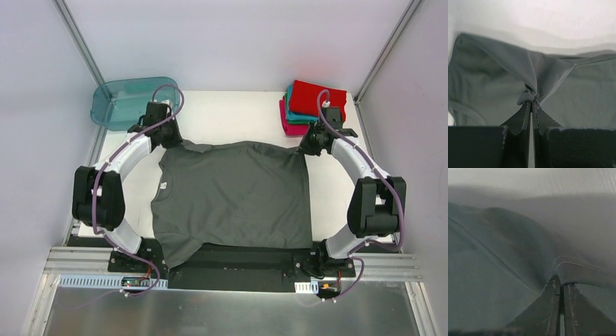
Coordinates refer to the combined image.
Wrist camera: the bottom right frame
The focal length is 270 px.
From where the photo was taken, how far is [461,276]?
1.108 ft

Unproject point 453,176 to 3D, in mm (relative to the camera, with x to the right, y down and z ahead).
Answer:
(-82, -80, 293)

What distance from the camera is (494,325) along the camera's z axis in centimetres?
34.2

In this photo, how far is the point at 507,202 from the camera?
0.27m

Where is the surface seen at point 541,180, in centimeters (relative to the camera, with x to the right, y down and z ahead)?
(0.9, -6.6, 24.6)

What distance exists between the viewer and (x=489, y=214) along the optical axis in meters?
0.28

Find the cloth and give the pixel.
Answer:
[563,280]

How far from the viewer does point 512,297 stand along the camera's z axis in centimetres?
31.3

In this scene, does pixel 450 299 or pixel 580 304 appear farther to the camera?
pixel 450 299

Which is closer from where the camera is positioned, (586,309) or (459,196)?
(586,309)

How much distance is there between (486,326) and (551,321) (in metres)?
0.28

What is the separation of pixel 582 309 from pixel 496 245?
0.20 meters

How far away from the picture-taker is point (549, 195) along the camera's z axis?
0.810 ft

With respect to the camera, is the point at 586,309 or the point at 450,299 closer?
the point at 586,309

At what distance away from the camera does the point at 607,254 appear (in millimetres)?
239

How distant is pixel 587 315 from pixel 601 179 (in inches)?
6.29

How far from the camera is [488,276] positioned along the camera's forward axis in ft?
1.04

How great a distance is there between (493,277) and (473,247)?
41mm
